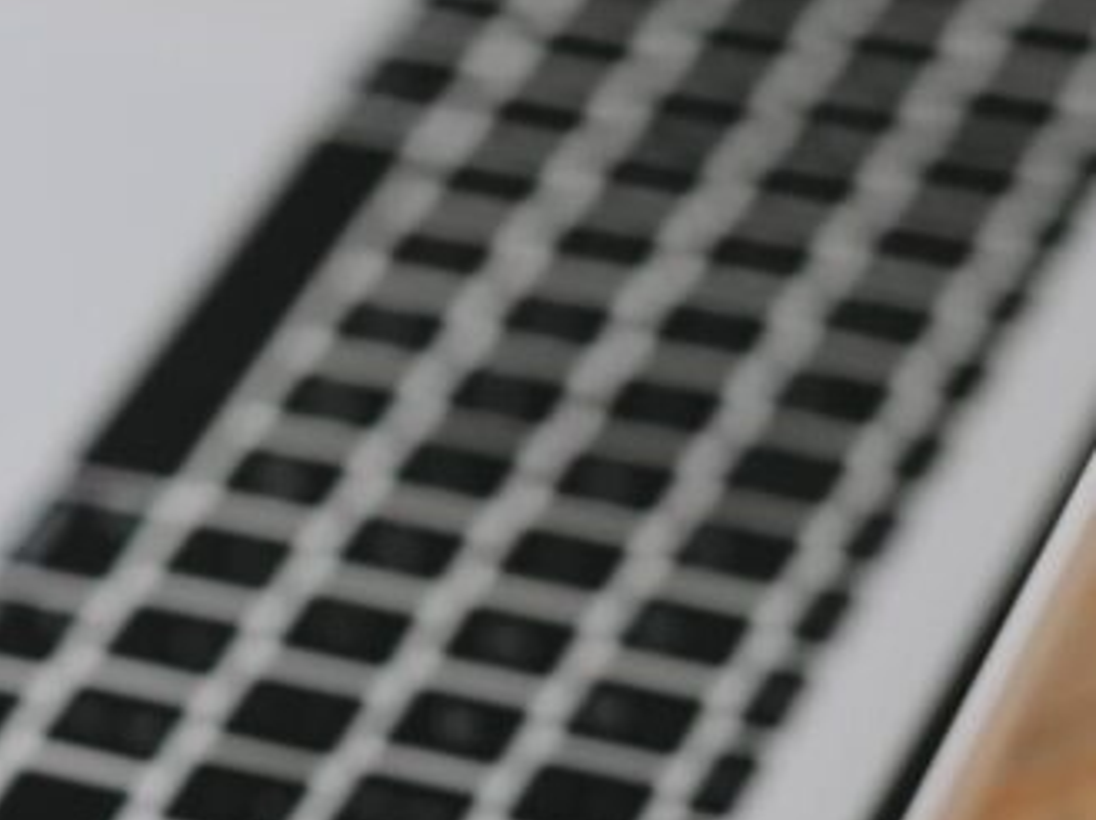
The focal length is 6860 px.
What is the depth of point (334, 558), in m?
0.875
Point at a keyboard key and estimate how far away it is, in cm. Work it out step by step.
Location: (238, 315)
Edges: (118, 471), (361, 148)
Apparent span = √((361 - 118)² + (471 - 148)²) = 404 px
Physical span ≈ 5.5 cm
Depth = focal length × physical span / apparent span = 6860 × 5.5 / 404 = 93.4 cm
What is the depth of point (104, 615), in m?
0.862
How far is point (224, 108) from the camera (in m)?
0.989
